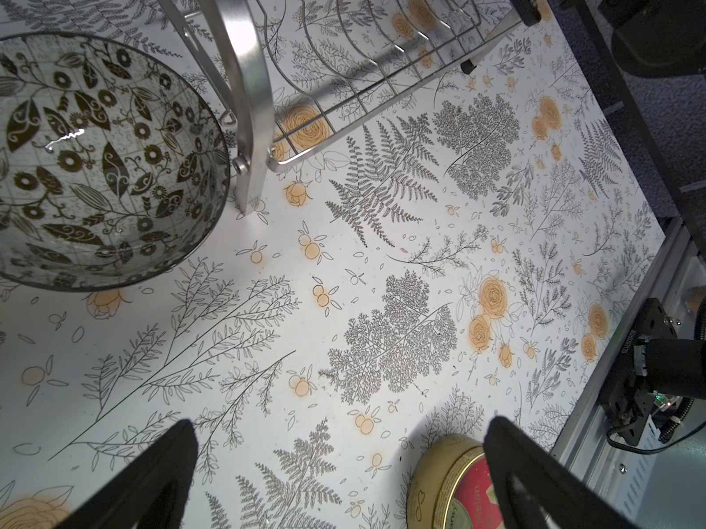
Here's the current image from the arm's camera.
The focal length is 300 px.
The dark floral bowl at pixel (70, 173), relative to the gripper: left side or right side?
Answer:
I'm going with left.
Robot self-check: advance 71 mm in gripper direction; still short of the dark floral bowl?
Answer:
Yes.
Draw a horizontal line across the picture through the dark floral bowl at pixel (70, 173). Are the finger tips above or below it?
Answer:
The finger tips appear below the dark floral bowl at pixel (70, 173) in the picture.
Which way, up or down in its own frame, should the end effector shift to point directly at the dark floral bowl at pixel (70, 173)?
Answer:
Move up.
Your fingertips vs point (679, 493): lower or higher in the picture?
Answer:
In the picture, the fingertips appear higher than point (679, 493).
